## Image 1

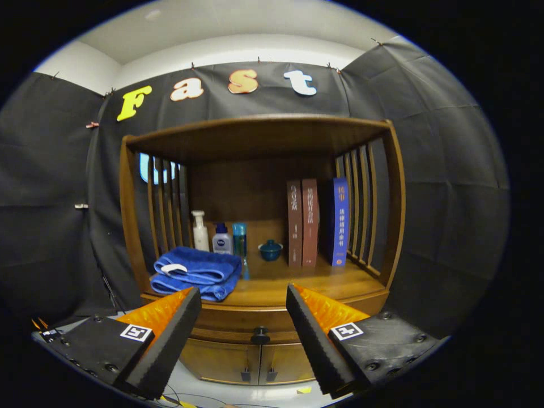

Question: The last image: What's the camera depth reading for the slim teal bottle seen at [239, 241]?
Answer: 0.508 meters

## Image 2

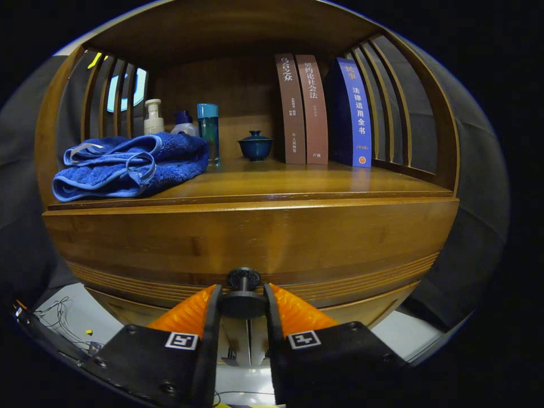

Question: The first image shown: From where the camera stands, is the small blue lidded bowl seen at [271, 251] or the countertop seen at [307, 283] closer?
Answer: the countertop

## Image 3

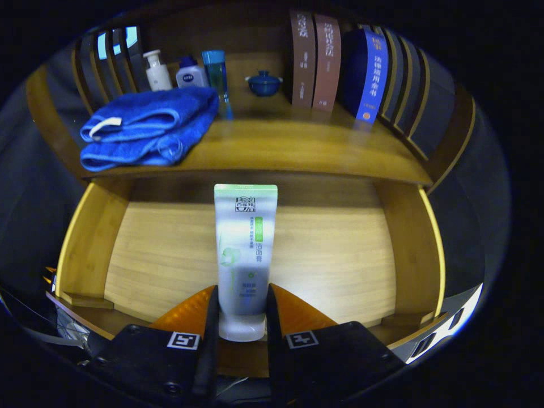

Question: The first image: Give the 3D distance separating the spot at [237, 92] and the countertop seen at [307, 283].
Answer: 1.178 meters

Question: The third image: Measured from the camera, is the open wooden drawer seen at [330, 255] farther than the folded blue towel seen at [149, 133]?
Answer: yes

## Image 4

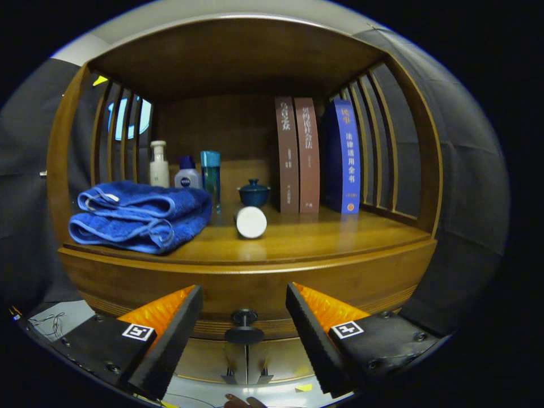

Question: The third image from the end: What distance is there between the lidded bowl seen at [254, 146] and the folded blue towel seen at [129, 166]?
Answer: 0.253 meters

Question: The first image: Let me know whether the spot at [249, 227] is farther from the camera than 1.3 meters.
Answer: no

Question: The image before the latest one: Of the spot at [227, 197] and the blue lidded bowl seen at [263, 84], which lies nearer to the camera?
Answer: the spot at [227, 197]

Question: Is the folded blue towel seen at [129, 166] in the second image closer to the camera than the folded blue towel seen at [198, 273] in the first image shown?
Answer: yes

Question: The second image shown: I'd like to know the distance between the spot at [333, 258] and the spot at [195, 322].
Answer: 0.112 meters

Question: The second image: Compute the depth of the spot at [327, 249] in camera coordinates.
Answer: 0.133 meters

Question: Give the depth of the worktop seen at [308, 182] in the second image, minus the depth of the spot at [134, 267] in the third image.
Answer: -0.045 meters

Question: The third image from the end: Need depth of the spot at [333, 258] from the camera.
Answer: 0.137 meters

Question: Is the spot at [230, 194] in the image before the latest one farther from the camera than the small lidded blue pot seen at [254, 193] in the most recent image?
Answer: no

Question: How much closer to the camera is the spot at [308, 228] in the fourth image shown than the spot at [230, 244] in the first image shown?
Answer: 0.279 meters

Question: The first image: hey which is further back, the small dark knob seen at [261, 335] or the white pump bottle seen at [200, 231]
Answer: the white pump bottle

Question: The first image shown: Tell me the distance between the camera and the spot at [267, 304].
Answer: 0.305 meters

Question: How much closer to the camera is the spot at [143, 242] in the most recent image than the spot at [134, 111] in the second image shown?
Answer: 0.150 meters

